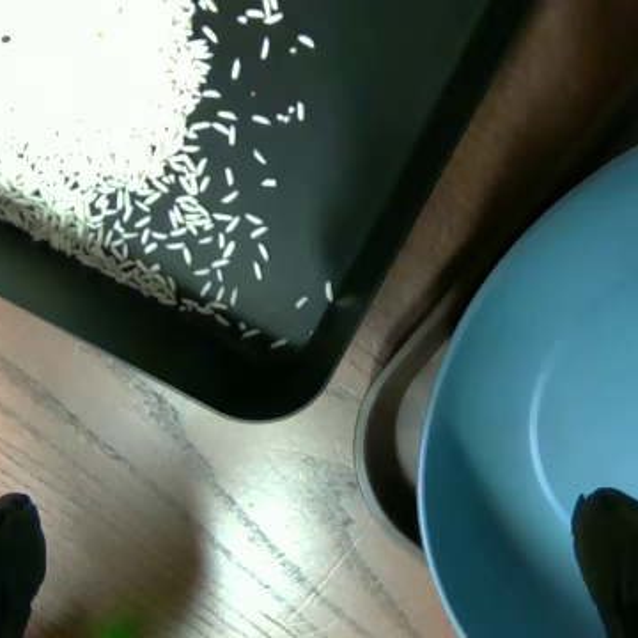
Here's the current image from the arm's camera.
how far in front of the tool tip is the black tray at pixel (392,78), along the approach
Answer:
Roughly 129 millimetres.
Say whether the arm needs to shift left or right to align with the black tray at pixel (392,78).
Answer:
Right, no doubt.
